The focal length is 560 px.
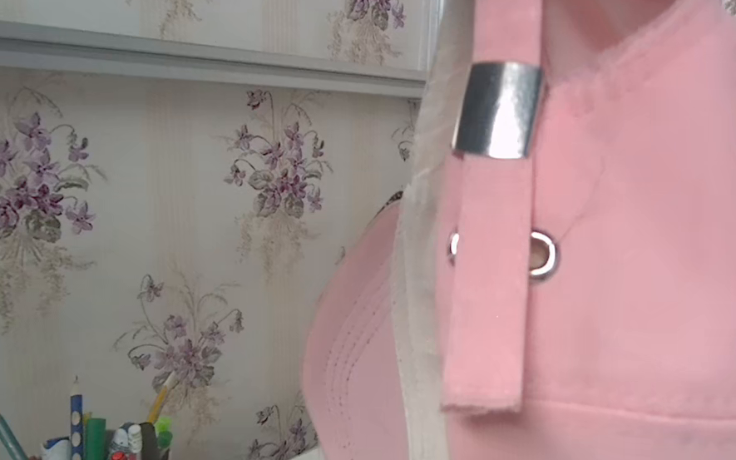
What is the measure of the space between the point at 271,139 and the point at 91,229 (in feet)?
0.614

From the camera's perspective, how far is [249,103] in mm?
615

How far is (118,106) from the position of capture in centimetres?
54.8

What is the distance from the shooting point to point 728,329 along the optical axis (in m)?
0.118

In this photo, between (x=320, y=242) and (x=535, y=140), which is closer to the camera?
(x=535, y=140)

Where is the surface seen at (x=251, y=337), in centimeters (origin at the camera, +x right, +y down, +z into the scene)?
(-12.5, 11.5, 66.3)

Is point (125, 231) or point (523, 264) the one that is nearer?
point (523, 264)

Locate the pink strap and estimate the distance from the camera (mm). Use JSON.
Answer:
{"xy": [488, 306], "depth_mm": 120}

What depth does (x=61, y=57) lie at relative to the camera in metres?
0.487

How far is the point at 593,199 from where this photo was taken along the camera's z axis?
0.420ft

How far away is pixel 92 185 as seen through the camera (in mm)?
547

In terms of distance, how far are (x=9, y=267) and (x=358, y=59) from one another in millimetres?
388

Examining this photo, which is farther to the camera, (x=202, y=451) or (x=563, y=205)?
(x=202, y=451)

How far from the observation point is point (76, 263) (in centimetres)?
55.1

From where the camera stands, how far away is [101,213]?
1.821 ft

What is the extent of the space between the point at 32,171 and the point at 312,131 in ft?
0.854

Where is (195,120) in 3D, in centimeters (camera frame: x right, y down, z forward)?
(-16.0, -9.7, 58.8)

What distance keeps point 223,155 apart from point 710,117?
53.2 cm

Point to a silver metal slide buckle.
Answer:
(498,108)
